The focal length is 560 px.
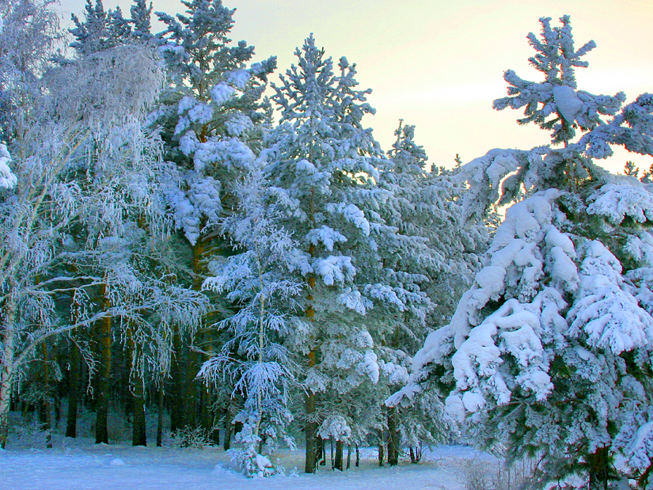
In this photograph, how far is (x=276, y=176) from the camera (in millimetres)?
16338

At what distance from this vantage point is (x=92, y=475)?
12.4m

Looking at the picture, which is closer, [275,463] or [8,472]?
[8,472]

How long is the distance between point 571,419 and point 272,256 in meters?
9.70

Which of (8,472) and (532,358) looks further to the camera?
(8,472)

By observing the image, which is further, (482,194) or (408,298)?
(408,298)

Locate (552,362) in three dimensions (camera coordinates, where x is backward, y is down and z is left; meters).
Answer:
(-6.86, 1.44, -2.77)

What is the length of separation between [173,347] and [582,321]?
50.5 feet

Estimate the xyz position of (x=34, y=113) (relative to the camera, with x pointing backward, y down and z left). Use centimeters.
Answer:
(-1492, -355, 790)

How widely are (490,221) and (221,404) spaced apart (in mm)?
18965

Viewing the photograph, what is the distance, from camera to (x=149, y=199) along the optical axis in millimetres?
15338

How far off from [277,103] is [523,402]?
12.4 metres

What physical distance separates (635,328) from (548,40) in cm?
486

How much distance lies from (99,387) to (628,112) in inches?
682

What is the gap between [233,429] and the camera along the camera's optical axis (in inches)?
746

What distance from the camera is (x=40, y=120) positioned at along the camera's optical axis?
15047 mm

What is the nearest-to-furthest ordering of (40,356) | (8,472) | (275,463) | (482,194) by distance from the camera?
(482,194) → (8,472) → (275,463) → (40,356)

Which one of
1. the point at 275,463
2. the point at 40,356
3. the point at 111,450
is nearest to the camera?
the point at 275,463

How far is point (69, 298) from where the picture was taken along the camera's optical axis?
69.6 ft

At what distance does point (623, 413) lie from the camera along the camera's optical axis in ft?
22.0

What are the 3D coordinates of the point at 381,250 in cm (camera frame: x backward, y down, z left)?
(-1740, 18, -171)

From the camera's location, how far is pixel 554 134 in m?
8.89

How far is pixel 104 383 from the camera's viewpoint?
1835 cm
